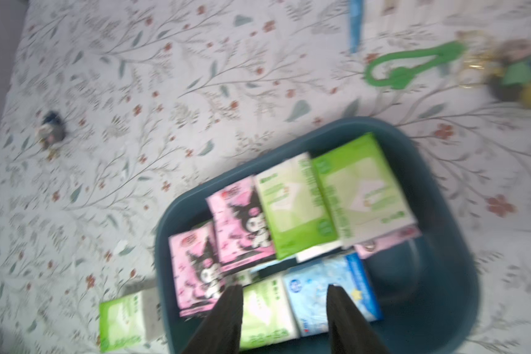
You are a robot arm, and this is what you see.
Sweeping a ruler's edge bottom-to-top across the picture, which object does it meet first, the green clip located at [447, 51] or the pink pack located at [246, 245]?
=> The pink pack.
If the photo were rotated 180 degrees, would the pink pack located at [246, 245] be to the left or right of the green-and-white pack located at [365, 198]?
=> Right.
If someone wants the gripper to touch the green-and-white pack located at [365, 198], which way, right or left, should they move it in the camera's view?
=> Right.
Relative to the gripper in the camera image, which side does the green clip located at [447, 51] occupy, left or right?
=> Right.
Suppose the right side of the image were blacked out. Would the green clip located at [447, 51] be hidden?
=> Yes.
In top-left-origin pixel coordinates, is the y of the green-and-white pack located at [365, 198] minus the y of the green clip located at [447, 51] negative or positive?
=> Positive.
